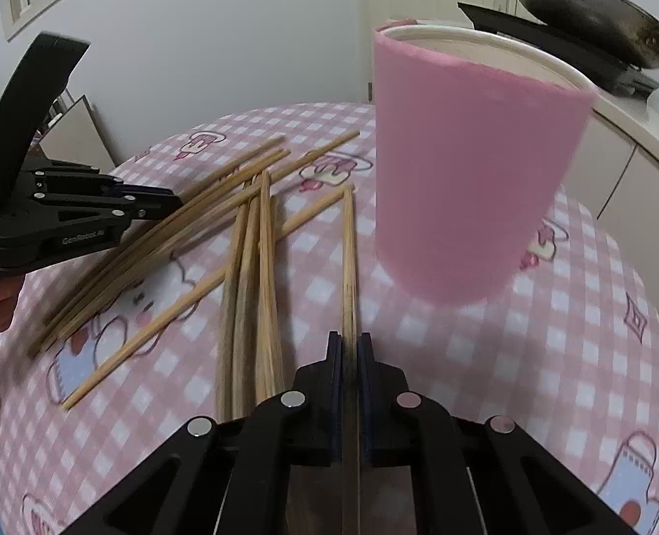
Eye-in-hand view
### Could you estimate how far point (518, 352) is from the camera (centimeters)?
Approximately 11.6 cm.

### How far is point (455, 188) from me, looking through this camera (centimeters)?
Approximately 8.5 cm.

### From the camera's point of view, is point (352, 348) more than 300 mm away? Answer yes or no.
No.

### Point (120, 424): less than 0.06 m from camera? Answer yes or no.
No.

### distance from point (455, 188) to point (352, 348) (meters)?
Approximately 0.076 m.

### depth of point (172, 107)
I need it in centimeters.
Approximately 116.1 cm.

